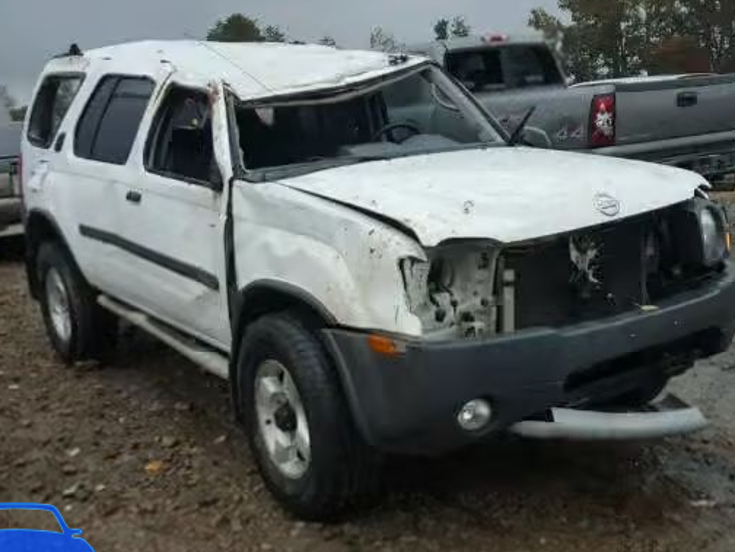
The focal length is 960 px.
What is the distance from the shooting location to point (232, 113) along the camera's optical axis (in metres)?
4.33

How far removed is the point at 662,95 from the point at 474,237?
18.8 ft

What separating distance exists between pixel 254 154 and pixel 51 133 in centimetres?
242

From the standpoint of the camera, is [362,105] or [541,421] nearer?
[541,421]

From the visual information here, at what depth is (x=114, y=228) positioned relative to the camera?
5117 millimetres

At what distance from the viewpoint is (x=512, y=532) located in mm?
3634

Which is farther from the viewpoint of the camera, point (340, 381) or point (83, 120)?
point (83, 120)

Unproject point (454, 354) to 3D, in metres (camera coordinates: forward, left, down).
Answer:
(3.12, -0.28, 0.25)

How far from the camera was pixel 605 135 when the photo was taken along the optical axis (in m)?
8.08

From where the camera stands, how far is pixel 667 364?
3693mm

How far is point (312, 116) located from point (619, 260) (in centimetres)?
167

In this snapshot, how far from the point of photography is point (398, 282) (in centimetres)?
321

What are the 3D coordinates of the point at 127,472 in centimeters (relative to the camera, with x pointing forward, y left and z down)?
(448, 112, 92)

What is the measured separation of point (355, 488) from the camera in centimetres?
361

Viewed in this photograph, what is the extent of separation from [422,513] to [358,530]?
11.2 inches

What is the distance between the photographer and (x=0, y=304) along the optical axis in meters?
8.27

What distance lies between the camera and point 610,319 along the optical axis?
11.3ft

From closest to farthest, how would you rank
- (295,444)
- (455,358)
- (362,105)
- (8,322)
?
1. (455,358)
2. (295,444)
3. (362,105)
4. (8,322)

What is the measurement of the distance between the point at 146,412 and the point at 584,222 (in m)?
2.93

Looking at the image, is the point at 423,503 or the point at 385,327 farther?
the point at 423,503

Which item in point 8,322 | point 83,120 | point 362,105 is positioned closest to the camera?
point 362,105

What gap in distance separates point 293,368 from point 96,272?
2.39 m

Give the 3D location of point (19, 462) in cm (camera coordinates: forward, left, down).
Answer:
(469, 170, 91)
